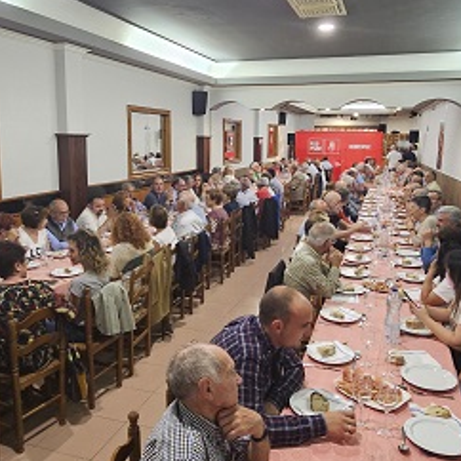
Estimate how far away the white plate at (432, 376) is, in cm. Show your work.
Edges: (400, 373), (458, 383)
True span ≈ 27.5 cm
Span in the image = √((458 - 400)² + (383 - 373)²) = 59 px
Focal length ≈ 460 px
Depth = focal length × true span / span in the image = 460 × 27.5 / 59 = 214.4 cm
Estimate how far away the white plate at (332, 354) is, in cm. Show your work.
Edges: (305, 353), (357, 353)
True span ≈ 26.2 cm
Span in the image = 357 - 305 = 52 px
Depth = focal length × true span / span in the image = 460 × 26.2 / 52 = 231.8 cm
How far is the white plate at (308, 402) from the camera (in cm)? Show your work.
Edges: (289, 402), (352, 402)
True span ≈ 26.7 cm
Span in the image = 352 - 289 = 63 px
Depth = focal length × true span / span in the image = 460 × 26.7 / 63 = 195.0 cm
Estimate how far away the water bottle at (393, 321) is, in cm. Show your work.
Edges: (394, 286), (390, 348)
True span ≈ 32.4 cm
Span in the image = √((394 - 390)² + (348 - 286)²) = 62 px
Depth = focal length × true span / span in the image = 460 × 32.4 / 62 = 240.4 cm
